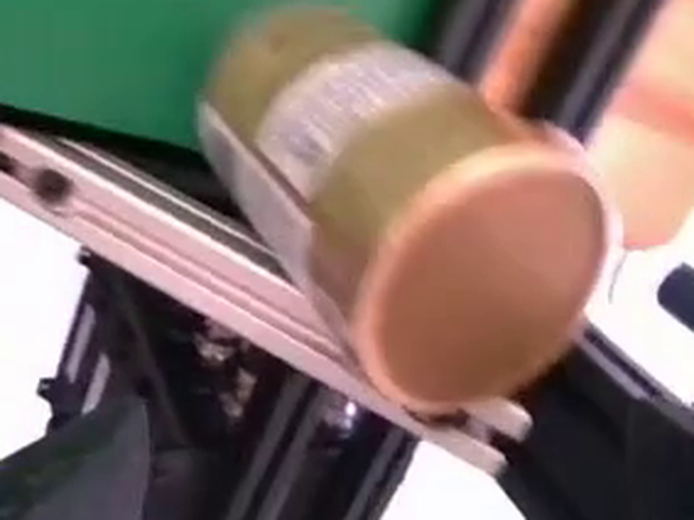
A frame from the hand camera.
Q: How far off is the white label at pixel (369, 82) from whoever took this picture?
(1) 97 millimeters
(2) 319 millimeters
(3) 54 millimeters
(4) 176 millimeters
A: 4
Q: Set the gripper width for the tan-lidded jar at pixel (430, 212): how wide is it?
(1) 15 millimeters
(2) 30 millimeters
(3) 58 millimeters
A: 3
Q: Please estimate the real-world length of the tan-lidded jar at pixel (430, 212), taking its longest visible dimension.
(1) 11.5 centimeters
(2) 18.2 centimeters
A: 1
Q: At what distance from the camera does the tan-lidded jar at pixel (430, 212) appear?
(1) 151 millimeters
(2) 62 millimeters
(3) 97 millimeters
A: 1
